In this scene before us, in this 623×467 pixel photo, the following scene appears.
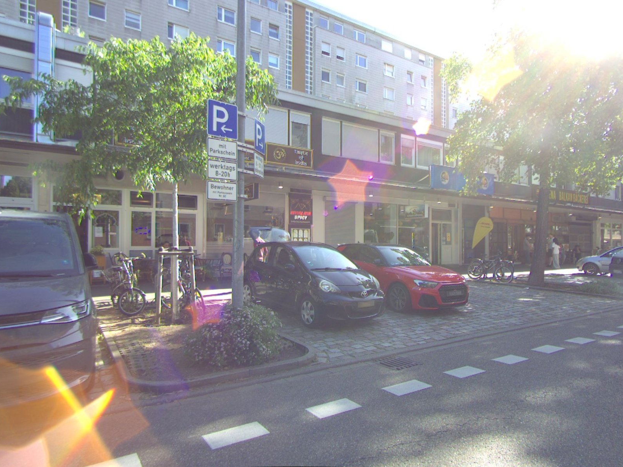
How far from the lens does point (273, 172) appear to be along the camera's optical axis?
12.8 meters

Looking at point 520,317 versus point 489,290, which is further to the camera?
point 489,290

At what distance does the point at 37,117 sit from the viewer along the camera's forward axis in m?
5.55

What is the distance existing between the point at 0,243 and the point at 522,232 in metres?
26.3

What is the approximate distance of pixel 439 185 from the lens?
17.4 meters

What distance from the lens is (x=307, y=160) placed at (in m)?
13.6

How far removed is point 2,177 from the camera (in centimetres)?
1047

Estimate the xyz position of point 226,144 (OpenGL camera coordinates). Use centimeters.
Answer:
(-106, 106, -471)

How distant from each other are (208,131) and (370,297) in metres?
3.90

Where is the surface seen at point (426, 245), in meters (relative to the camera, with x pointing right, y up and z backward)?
(5.96, -0.61, -20.10)

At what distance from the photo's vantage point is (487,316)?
316 inches

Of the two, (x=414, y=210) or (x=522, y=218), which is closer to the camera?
(x=414, y=210)

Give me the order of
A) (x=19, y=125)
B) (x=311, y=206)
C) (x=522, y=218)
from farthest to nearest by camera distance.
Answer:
(x=522, y=218), (x=311, y=206), (x=19, y=125)

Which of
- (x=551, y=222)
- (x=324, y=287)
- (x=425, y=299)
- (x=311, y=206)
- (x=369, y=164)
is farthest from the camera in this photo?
(x=551, y=222)

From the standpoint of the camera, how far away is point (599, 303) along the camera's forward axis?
9.74m

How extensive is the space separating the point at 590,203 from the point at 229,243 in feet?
98.2

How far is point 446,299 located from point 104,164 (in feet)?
22.9

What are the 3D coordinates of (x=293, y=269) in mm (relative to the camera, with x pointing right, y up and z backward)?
(-334, -649, -7138)

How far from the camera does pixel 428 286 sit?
7954 mm

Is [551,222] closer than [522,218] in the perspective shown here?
No

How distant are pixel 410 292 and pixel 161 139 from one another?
5890mm

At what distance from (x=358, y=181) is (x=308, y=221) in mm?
2667

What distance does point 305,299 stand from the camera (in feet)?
21.9
